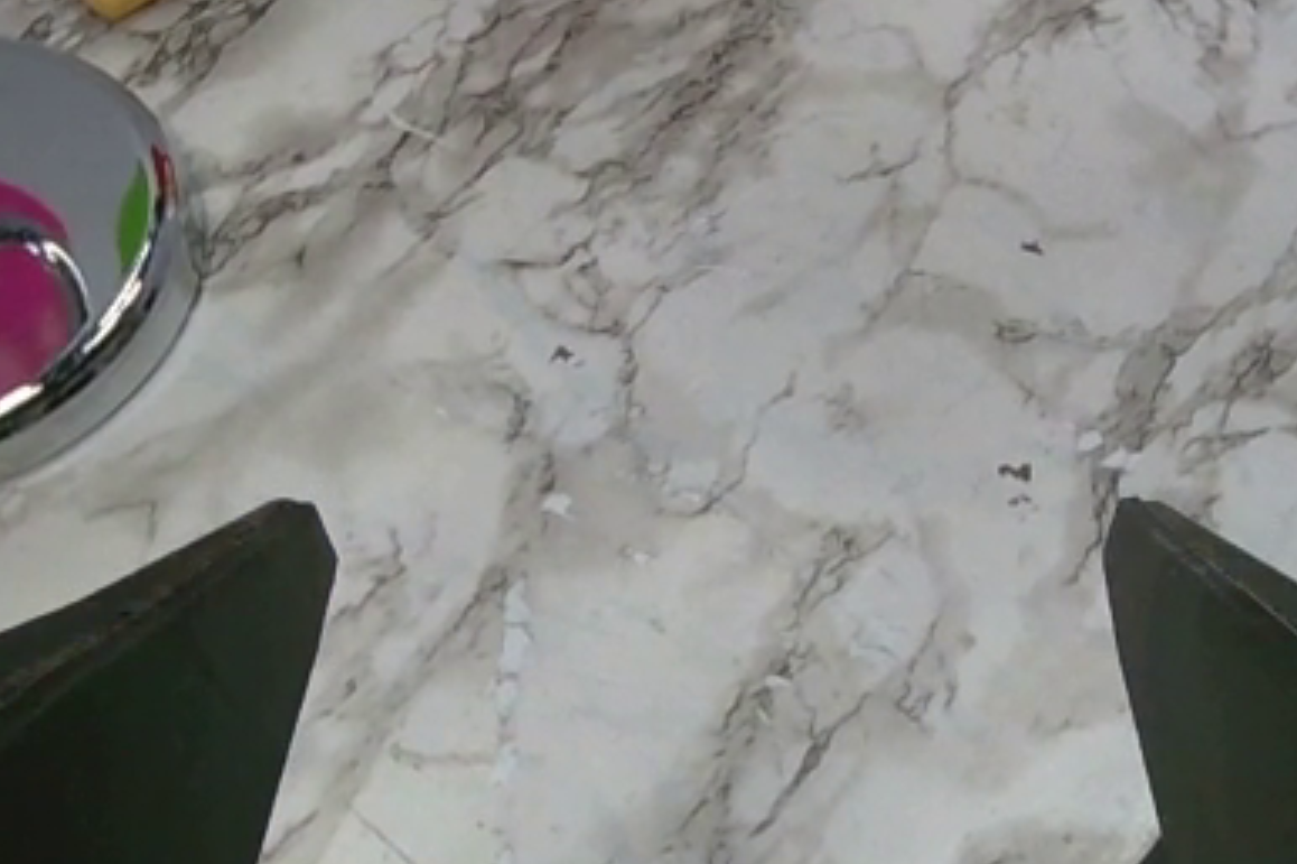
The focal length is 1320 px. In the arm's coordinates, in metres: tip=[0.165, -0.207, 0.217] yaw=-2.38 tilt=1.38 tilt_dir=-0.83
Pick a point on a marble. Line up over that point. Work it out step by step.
Marble: pixel (784, 203)
Where the gripper would land: (658, 836)
Offset right in the image ~ 0.032 m
Offset up in the image ~ 0.193 m
Image right, in the arm's axes = (cos(yaw), sin(yaw)) = (cos(-2.38), sin(-2.38)) = (-0.724, -0.690)
Image up, in the arm's axes = (-sin(yaw), cos(yaw)) = (0.690, -0.724)
Move = offset right * image right + offset up * image up = 0.032 * (-0.724, -0.690) + 0.193 * (0.690, -0.724) = (0.110, -0.162) m
Goal = tip + move = (0.165, -0.207) + (0.110, -0.162) = (0.275, -0.369) m
Length of the move = sqrt(0.110**2 + (-0.162)**2) = 0.196 m
Lined up to begin with (within 0.02 m)? 0.196 >= 0.02, so no
